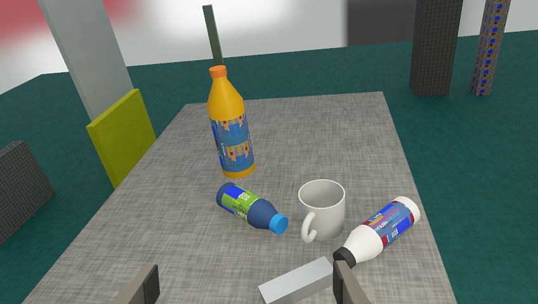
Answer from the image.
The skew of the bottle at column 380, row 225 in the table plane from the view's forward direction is 57°.
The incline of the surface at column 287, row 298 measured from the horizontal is 89°.
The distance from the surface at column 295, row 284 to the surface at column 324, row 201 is 0.165 m.
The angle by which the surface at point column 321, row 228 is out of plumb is 2°.
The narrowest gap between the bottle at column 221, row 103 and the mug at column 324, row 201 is 0.174 m.
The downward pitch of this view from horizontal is 31°.
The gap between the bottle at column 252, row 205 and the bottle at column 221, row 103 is 0.063 m.
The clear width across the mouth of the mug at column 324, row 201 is 0.066 m.
